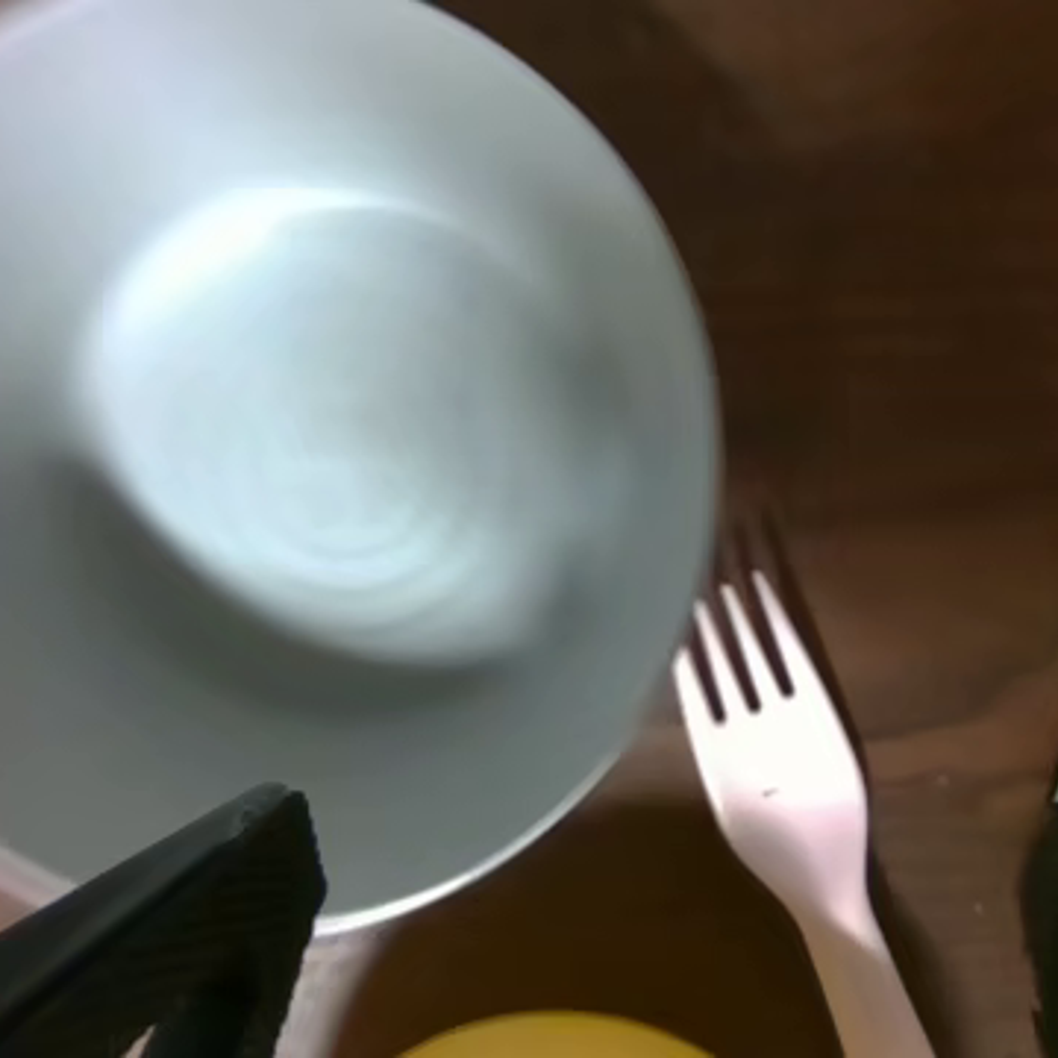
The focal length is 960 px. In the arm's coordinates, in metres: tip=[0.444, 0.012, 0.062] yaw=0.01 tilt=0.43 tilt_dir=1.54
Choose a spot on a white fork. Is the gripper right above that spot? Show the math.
White fork: at (780, 777)
Going straight down, the gripper lands at: (653, 726)
Error right in the picture ~ 0.022 m
Error up in the picture ~ -0.008 m
Picture right, in the arm's axes = (cos(yaw), sin(yaw)) = (cos(0.01), sin(0.01)) = (1.000, 0.010)
Picture up, in the arm's axes = (-sin(yaw), cos(yaw)) = (-0.010, 1.000)
Move = error right * picture right + error up * picture up = 0.022 * (1.000, 0.010) + (-0.008) * (-0.010, 1.000) = (0.022, -0.008) m
Target = tip + move = (0.444, 0.012) + (0.022, -0.008) = (0.466, 0.004) m
Length of the move = sqrt(0.022**2 + (-0.008)**2) = 0.023 m
Lined up (within 0.02 m)? 0.023 >= 0.02, so no
